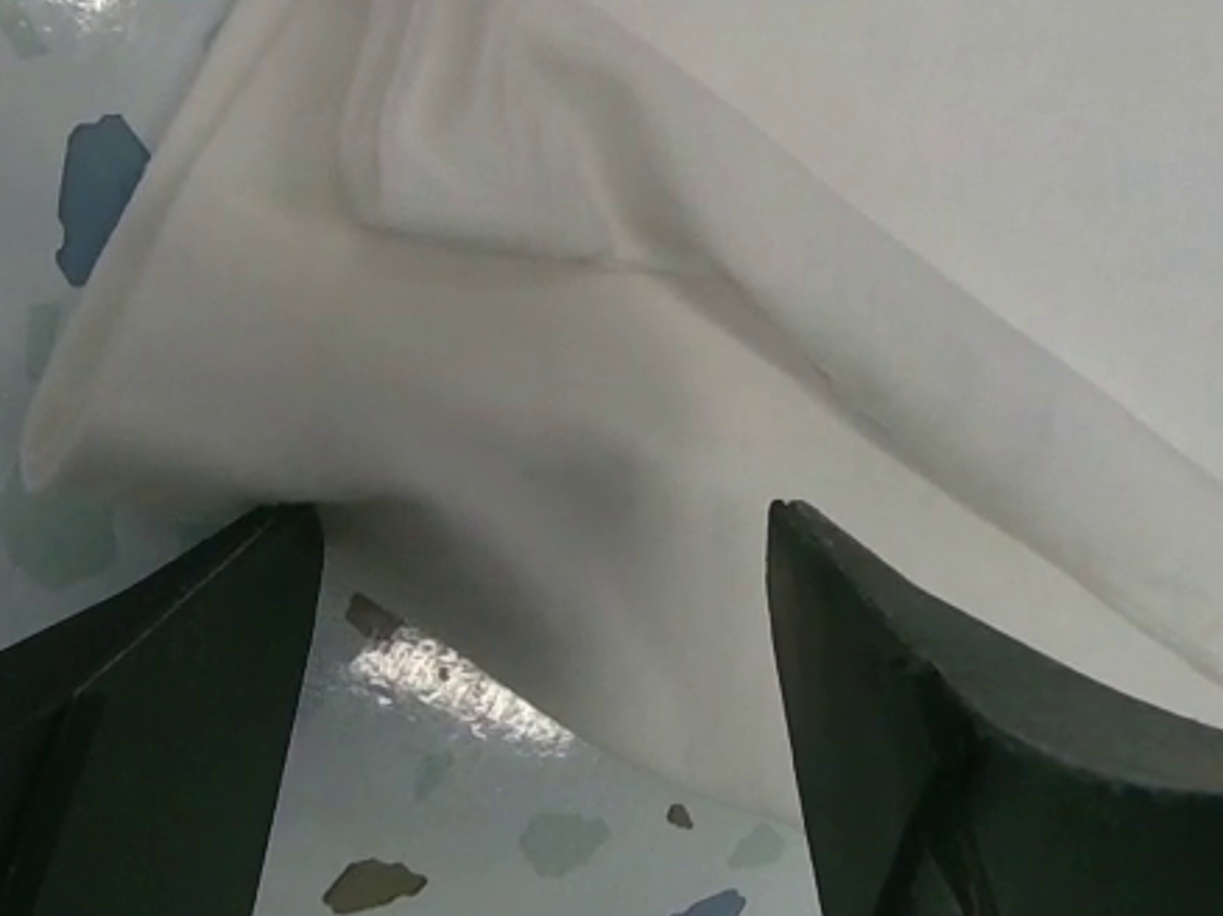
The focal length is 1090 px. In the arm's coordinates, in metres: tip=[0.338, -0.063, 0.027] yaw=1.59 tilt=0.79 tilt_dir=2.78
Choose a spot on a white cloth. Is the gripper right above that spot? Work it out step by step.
White cloth: at (554, 437)
Spot straight below the gripper: (506, 498)
Gap right in the picture ≈ 0.008 m
Gap up in the picture ≈ 0.008 m
Picture right, in the arm's axes = (cos(yaw), sin(yaw)) = (cos(1.59), sin(1.59)) = (-0.019, 1.000)
Picture up, in the arm's axes = (-sin(yaw), cos(yaw)) = (-1.000, -0.019)
Move = gap right × picture right + gap up × picture up = 0.008 × (-0.019, 1.000) + 0.008 × (-1.000, -0.019) = (-0.008, 0.008) m
New position = tip + move = (0.338, -0.063) + (-0.008, 0.008) = (0.330, -0.055) m
Length of the move = √((-0.008)² + 0.008²) = 0.011 m
Lined up (within 0.02 m)? 0.011 < 0.02, so yes
